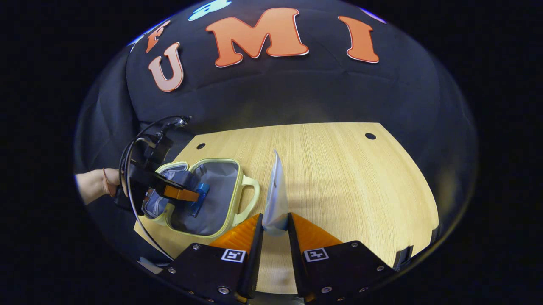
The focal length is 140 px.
line length the white tube @ (275, 195) to the spot at (379, 95): 70 cm
z offset the spot at (379, 95) from the white tube @ (275, 195): 31 cm
the spot at (309, 171) z-depth: 43 cm
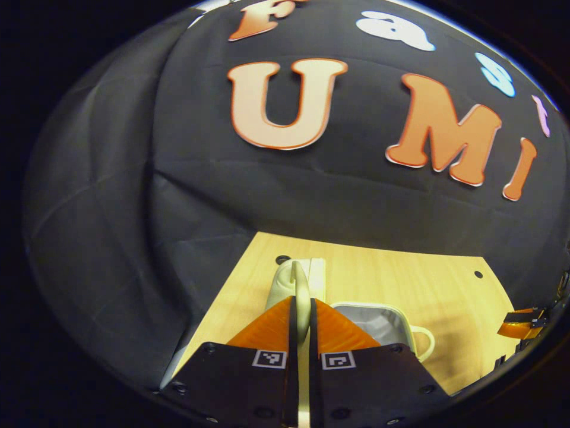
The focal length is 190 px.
line length the wooden table @ (412, 279) to the spot at (211, 123): 90 cm
z offset the spot at (183, 259) from the spot at (348, 354): 70 cm
the wooden table @ (412, 279) z-depth: 53 cm
